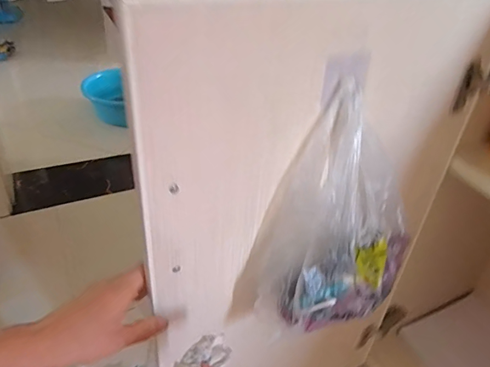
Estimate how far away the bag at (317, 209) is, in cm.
40.5
